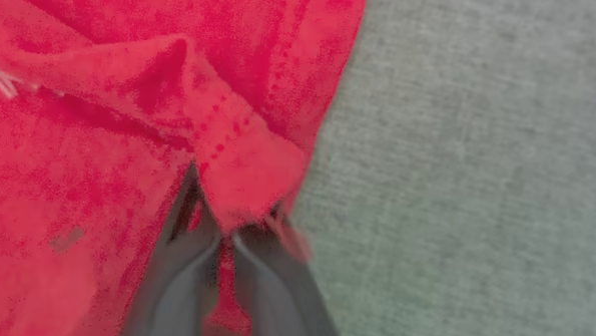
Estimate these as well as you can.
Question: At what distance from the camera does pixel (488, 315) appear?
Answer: around 110 millimeters

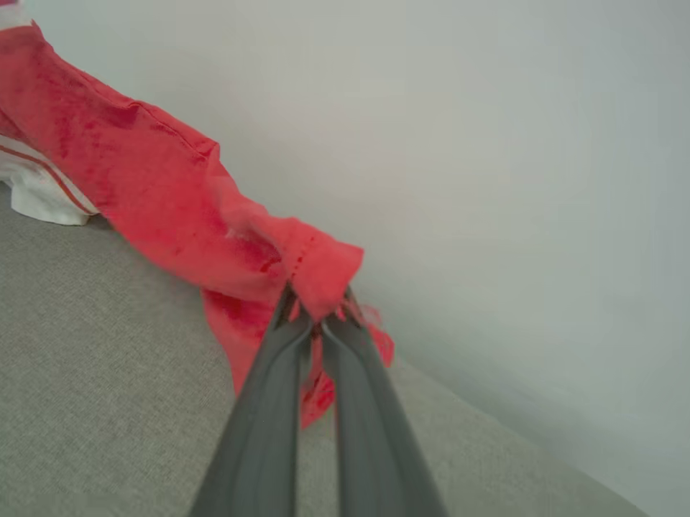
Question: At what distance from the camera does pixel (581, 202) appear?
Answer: around 293 millimeters

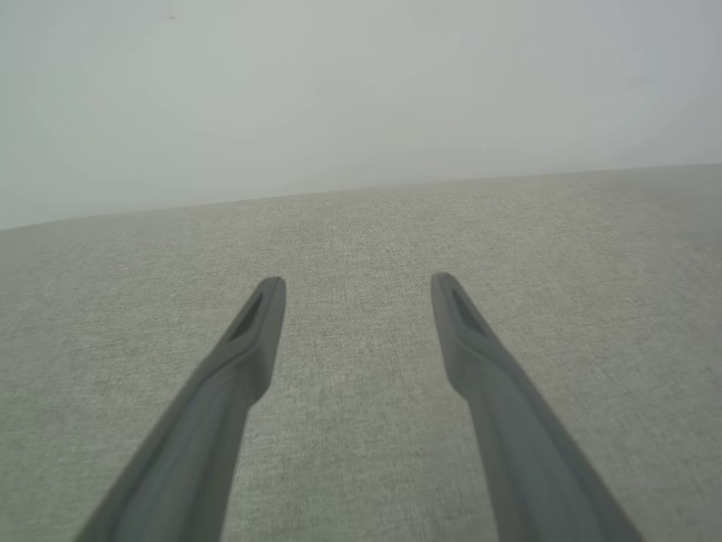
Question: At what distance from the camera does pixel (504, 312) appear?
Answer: around 212 millimeters

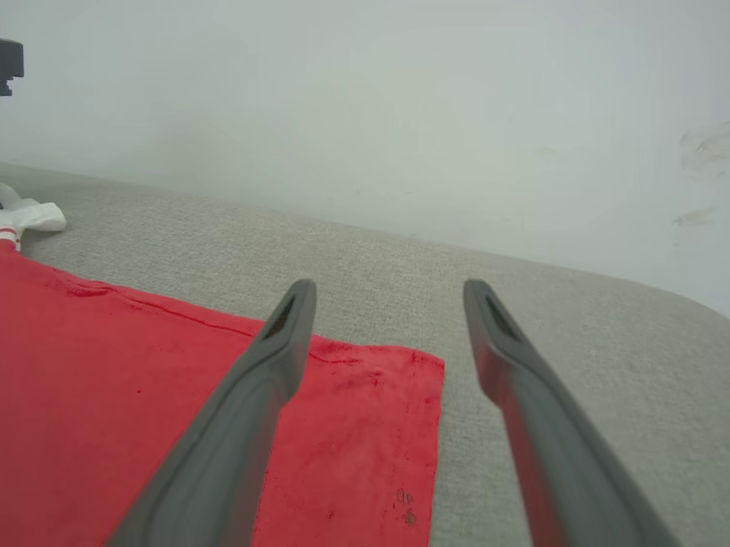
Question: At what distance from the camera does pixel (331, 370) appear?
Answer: around 196 millimeters

